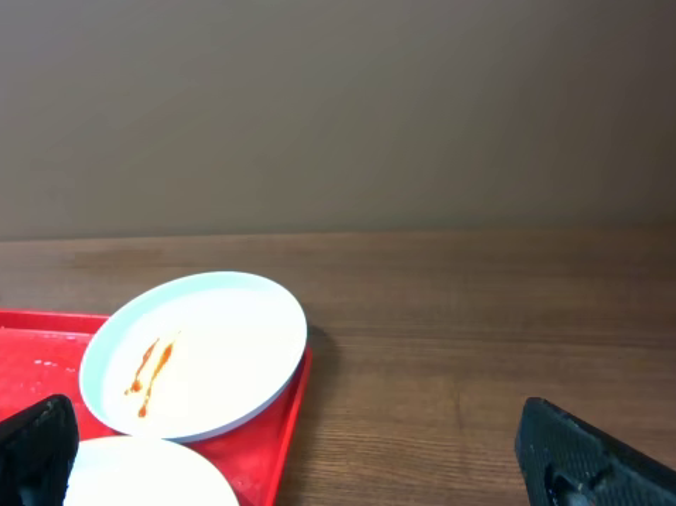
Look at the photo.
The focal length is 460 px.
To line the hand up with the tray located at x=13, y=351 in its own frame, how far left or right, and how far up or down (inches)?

10.6 in to the left, then 7.7 in down

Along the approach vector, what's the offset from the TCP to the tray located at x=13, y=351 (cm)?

27.8 cm

